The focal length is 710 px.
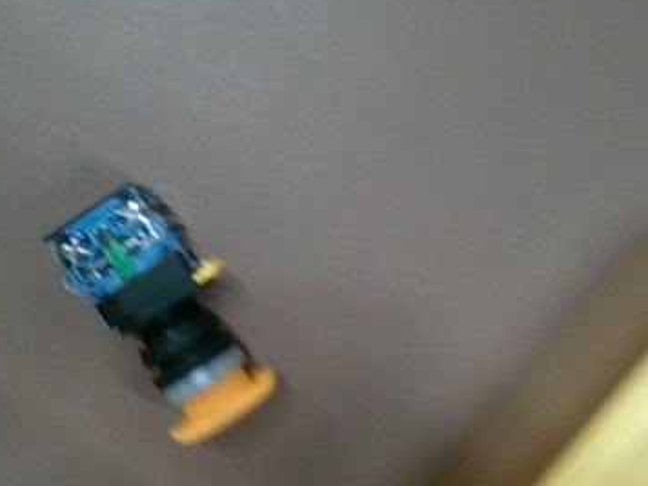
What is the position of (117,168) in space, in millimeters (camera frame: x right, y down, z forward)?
(-70, -25, 237)

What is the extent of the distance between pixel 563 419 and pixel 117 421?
15.8 centimetres

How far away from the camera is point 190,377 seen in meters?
0.211

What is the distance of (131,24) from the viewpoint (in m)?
0.235

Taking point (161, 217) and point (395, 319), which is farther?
point (395, 319)

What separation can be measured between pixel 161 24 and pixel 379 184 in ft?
0.294

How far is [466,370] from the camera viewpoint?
24.6 cm

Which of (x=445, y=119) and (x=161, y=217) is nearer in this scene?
(x=161, y=217)

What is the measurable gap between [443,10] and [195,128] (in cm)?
9.0

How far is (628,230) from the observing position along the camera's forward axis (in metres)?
0.246

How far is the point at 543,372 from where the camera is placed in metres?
0.247

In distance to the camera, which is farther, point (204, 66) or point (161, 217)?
point (204, 66)

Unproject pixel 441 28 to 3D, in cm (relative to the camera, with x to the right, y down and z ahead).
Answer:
(3.8, -7.0, 24.0)

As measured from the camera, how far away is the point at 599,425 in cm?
22.3

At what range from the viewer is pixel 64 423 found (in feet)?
0.793

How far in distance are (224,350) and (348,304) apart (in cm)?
5.0

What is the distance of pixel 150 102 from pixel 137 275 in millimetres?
62

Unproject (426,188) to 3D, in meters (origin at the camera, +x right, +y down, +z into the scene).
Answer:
(0.034, -0.018, 0.243)

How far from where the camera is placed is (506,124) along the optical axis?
0.796ft

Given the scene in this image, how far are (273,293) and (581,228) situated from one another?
0.107m

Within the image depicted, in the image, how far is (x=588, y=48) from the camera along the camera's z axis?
0.795ft
